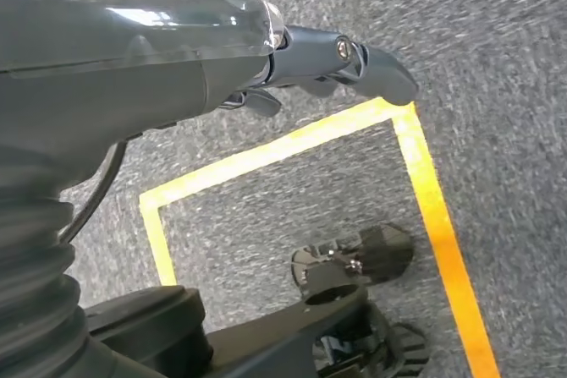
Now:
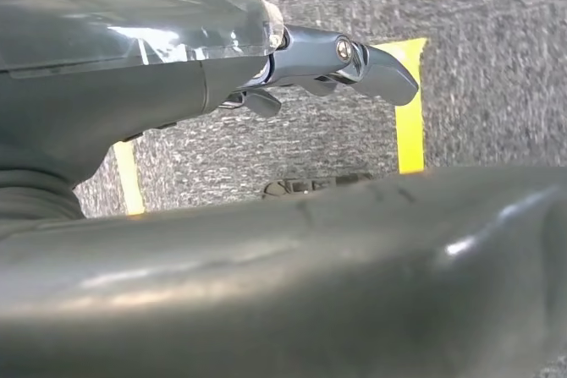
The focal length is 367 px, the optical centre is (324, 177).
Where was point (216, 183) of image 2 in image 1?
[246, 262]
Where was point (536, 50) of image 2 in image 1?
[524, 68]
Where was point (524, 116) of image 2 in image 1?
[533, 131]
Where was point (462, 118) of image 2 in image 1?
[471, 148]
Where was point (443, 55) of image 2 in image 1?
[435, 94]
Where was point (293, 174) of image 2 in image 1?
[317, 239]
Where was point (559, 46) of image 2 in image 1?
[546, 59]
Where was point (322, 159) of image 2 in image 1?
[343, 217]
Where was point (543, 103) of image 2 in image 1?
[549, 115]
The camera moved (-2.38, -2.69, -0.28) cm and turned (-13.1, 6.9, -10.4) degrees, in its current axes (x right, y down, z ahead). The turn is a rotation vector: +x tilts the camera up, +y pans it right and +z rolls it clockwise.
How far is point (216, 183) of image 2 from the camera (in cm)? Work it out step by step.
Same point in image 1: (246, 262)
Lens distortion: small
Corrected for the turn = (246, 262) rotated by (13.1, -6.9, 10.4) degrees = (194, 159)
Disparity in y = 159 - 183 = -24 px
Pixels from centre = 159 - 177 = -18 px
Depth = (focal length * move down - pixels from centre * move ahead) / disparity = (367 * (-2.69) - (-18) * (-0.28)) / (-24) = (-987.23 - 5.04) / (-24) = -992.27 / (-24) = 41.3 cm
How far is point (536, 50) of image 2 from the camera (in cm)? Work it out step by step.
Same point in image 1: (524, 68)
Lens distortion: small
Corrected for the turn = (524, 68) rotated by (13.1, -6.9, 10.4) degrees = (508, 16)
Disparity in y = 16 - 50 = -34 px
Pixels from centre = 16 - 177 = -161 px
Depth = (focal length * move down - pixels from centre * move ahead) / disparity = (367 * (-2.69) - (-161) * (-0.28)) / (-34) = (-987.23 - 45.08) / (-34) = -1032.31 / (-34) = 30.4 cm
